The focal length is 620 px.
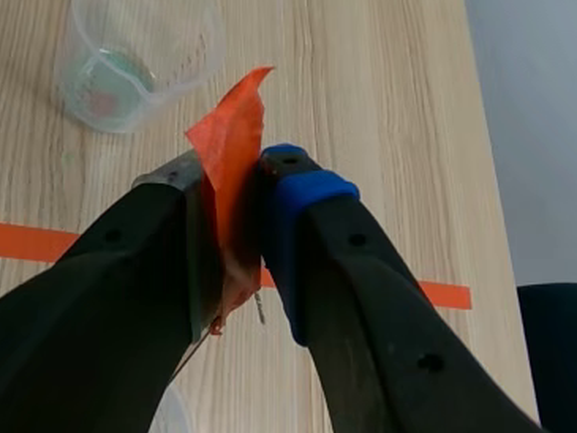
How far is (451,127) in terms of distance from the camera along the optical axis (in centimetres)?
60.7

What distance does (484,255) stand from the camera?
57.4cm

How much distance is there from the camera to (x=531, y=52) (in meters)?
0.954

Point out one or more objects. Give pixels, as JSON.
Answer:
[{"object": "orange tag", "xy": [236, 135]}]

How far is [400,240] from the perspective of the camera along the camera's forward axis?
0.524 m

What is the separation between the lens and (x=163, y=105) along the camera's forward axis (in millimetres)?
428

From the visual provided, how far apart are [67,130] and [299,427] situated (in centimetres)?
24.8

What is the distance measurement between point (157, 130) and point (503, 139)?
833 mm

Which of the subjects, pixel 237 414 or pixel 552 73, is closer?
pixel 237 414

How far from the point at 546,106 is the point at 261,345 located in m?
0.785

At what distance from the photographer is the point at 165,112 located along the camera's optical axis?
1.453 feet

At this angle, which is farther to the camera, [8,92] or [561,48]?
[561,48]

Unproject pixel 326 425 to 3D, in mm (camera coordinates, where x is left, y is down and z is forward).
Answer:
(-26, 142, 438)

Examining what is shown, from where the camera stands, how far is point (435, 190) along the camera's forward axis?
1.860 feet

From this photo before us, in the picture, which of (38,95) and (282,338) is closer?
(38,95)

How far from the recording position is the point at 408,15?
2.062ft

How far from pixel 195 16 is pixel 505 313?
14.76 inches

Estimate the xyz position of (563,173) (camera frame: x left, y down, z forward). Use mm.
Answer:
(-497, -78, 1095)
